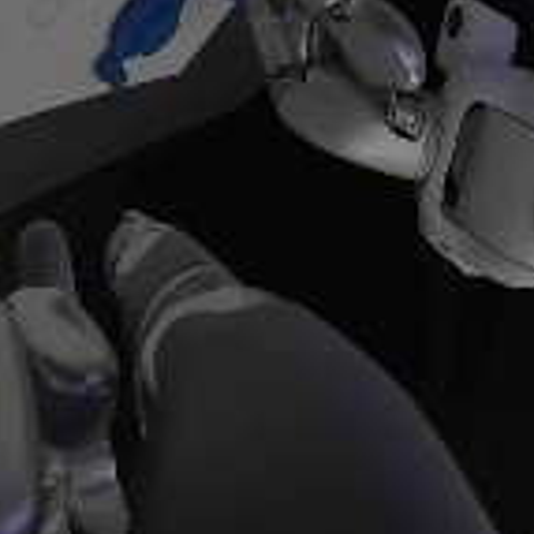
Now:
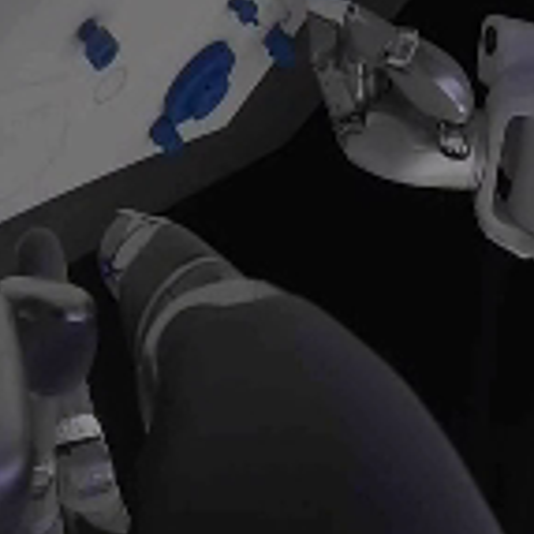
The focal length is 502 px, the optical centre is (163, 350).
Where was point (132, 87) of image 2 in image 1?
[71, 11]
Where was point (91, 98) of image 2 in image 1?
[25, 18]
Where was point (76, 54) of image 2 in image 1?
out of view
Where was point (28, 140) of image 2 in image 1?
out of view
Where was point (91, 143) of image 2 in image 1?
[27, 71]
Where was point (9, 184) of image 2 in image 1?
out of view
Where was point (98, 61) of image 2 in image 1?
out of view
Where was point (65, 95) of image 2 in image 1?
out of view
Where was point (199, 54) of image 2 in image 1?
out of view
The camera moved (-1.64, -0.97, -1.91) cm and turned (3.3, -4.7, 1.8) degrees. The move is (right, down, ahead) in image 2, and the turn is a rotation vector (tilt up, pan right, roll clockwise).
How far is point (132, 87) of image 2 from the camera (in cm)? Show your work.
Same point in image 1: (71, 11)
Lens distortion: too large to triangulate
Depth by eye ≈ 29.0 cm
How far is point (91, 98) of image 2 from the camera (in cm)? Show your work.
Same point in image 1: (25, 18)
Lens distortion: too large to triangulate
Depth by eye ≈ 26.8 cm
